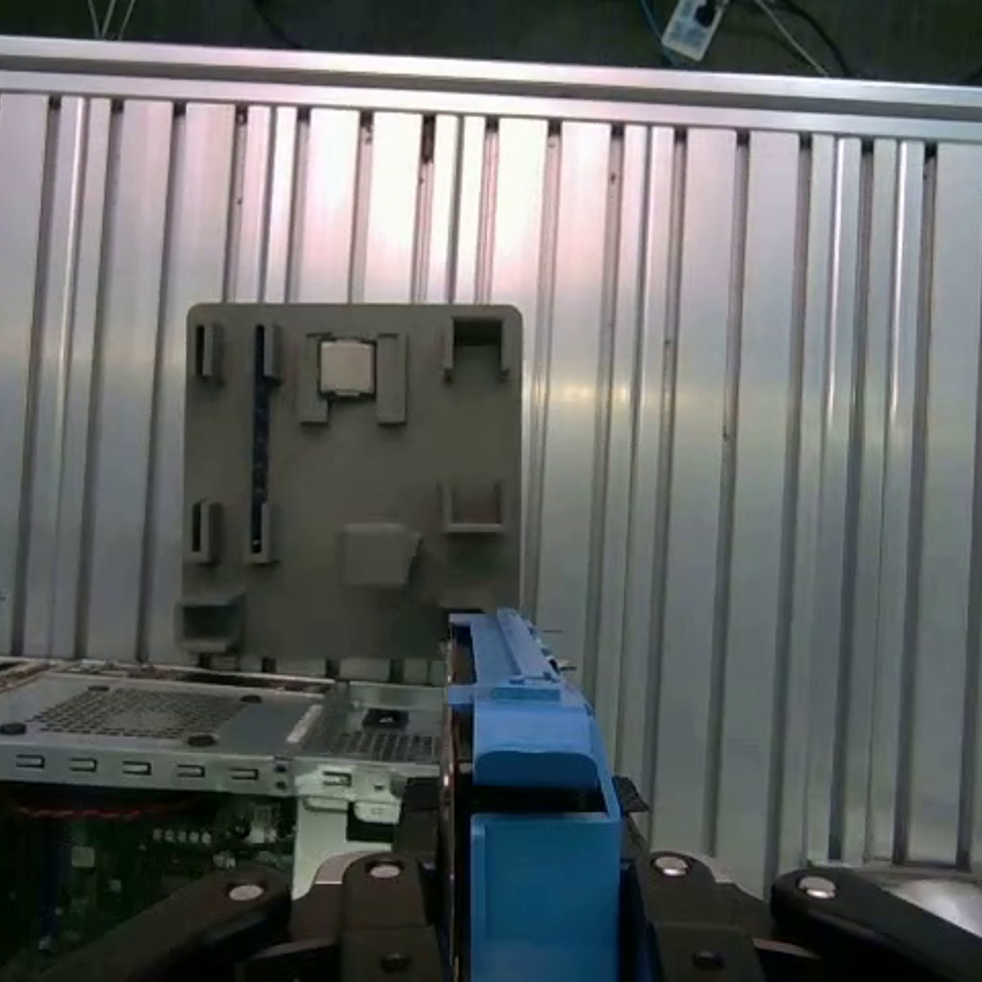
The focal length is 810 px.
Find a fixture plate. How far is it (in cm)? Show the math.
Position in the image: (352, 479)
Edge pixels: (349, 677), (352, 305)
Apparent size = √((352 − 349)² + (677 − 305)²) = 372 px
Real size ≈ 23.0 cm
Distance from the camera = focal length × real size / apparent size = 810 × 23.0 / 372 = 50.1 cm
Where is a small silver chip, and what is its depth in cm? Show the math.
Position in the image: (348, 365)
Edge pixels: (346, 340), (346, 397)
Apparent size = 397 − 340 = 57 px
Real size ≈ 3.5 cm
Distance from the camera = focal length × real size / apparent size = 810 × 3.5 / 57 = 49.7 cm
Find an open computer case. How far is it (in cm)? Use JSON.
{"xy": [117, 715], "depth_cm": 38.0}
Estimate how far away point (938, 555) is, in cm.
50.4
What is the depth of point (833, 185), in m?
0.511
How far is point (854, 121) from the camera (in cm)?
50.8
